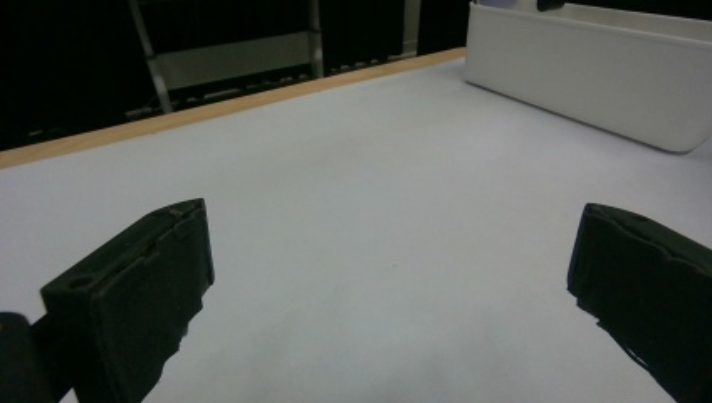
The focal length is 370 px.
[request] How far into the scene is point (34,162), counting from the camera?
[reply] About 32.5 centimeters
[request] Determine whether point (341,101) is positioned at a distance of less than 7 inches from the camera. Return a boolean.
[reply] False
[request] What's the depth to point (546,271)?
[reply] About 21.9 centimeters
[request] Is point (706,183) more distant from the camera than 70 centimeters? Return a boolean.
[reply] False
